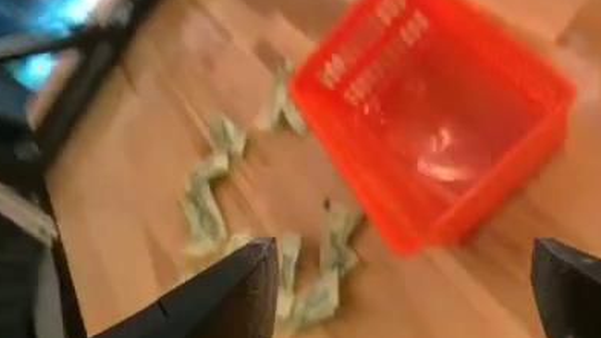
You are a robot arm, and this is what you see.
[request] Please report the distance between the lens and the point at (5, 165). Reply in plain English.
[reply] In camera coordinates, the point at (5, 165) has a depth of 64.2 centimeters.
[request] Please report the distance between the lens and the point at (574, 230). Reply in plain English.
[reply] In camera coordinates, the point at (574, 230) has a depth of 23.2 centimeters.
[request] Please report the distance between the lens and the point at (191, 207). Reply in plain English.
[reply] In camera coordinates, the point at (191, 207) has a depth of 46.8 centimeters.
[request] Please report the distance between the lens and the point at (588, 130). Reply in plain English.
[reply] In camera coordinates, the point at (588, 130) has a depth of 24.1 centimeters.
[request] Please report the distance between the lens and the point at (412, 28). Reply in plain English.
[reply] In camera coordinates, the point at (412, 28) has a depth of 31.3 centimeters.
